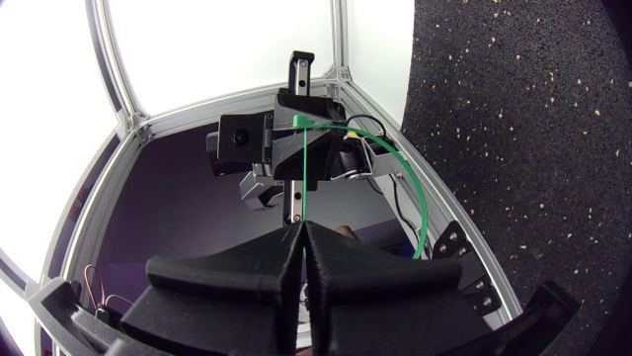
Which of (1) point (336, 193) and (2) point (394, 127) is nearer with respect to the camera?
(2) point (394, 127)

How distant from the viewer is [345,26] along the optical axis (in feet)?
1.923

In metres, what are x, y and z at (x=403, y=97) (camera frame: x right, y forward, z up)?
(0.200, 0.419, 0.144)

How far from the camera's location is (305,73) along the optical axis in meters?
0.192

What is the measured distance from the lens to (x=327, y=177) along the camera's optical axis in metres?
0.184

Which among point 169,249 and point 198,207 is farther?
point 198,207

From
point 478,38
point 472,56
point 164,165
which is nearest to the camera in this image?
point 478,38

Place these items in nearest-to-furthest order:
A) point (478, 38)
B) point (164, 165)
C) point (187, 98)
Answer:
point (478, 38), point (187, 98), point (164, 165)

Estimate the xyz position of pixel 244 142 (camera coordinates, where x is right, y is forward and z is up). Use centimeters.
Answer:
(-5.8, 20.3, 2.2)

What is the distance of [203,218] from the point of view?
1487 millimetres

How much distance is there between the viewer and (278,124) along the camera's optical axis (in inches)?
6.56

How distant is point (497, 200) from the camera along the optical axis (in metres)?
0.210

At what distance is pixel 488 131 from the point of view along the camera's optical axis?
8.34 inches

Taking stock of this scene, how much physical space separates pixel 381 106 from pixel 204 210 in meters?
1.451

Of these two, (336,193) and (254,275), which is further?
(336,193)

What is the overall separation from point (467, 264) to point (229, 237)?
142.9 cm

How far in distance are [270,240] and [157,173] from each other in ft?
6.915

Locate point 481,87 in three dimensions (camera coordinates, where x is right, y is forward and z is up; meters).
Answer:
(0.218, 0.204, 0.099)

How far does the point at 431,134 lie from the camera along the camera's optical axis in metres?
0.340

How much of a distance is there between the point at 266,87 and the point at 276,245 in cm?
69.4

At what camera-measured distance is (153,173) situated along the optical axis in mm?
1704

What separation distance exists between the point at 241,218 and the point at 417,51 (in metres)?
1.458

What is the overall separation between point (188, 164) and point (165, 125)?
4.128 feet
